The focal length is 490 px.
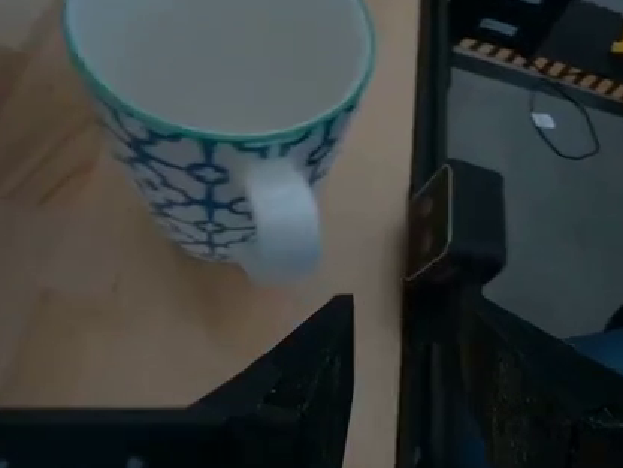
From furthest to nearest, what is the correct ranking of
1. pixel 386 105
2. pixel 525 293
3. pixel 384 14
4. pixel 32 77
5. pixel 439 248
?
pixel 525 293 → pixel 384 14 → pixel 386 105 → pixel 32 77 → pixel 439 248

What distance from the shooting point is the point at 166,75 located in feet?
0.459

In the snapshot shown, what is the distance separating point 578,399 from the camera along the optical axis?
5.8 centimetres

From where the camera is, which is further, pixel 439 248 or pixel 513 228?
pixel 513 228

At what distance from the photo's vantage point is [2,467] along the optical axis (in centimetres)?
3.8

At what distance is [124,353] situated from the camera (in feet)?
0.662

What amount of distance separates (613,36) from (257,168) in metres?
2.061

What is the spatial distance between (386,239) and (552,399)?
7.22 inches

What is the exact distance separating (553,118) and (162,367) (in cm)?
158.1

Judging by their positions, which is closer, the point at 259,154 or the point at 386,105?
the point at 259,154

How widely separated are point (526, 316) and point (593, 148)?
671mm

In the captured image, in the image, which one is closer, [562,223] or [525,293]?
[525,293]

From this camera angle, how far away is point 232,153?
129mm

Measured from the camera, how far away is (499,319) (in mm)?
86

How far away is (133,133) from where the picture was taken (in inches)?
5.19

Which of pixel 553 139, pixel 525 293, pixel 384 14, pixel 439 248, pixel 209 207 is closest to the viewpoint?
pixel 209 207

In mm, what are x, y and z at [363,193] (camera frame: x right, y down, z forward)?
(28, -21, 253)

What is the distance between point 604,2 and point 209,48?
2219mm

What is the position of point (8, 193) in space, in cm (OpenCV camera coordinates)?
(-12.9, -1.7, 22.2)

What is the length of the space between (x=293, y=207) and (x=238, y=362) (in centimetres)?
10.3

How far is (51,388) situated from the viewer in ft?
0.630

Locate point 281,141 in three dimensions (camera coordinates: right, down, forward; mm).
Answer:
(-7, -24, 128)

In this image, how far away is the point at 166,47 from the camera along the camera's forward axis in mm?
142
